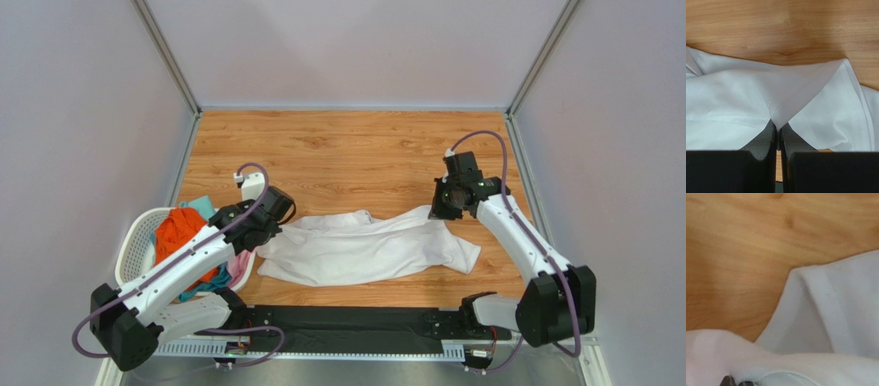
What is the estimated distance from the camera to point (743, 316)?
0.277 metres

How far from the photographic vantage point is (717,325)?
275 mm

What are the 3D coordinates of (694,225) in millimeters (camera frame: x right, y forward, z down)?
(-60, 273, -43)

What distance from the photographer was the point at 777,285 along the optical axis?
27.9cm

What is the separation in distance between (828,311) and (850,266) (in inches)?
1.34

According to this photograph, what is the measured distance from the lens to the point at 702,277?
27.3 cm

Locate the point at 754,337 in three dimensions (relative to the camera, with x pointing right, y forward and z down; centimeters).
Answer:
(-2.0, 27.8, 3.4)

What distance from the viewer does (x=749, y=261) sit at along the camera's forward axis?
0.908ft

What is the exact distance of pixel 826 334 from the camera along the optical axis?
0.277m

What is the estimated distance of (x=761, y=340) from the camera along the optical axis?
276 millimetres

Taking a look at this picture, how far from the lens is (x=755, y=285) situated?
277 mm

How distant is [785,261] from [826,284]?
0.032 meters

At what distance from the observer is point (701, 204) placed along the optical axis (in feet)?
0.896

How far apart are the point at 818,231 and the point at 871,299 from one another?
5.8cm

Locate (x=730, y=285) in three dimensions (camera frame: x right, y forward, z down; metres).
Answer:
(-0.037, 0.275, -0.002)
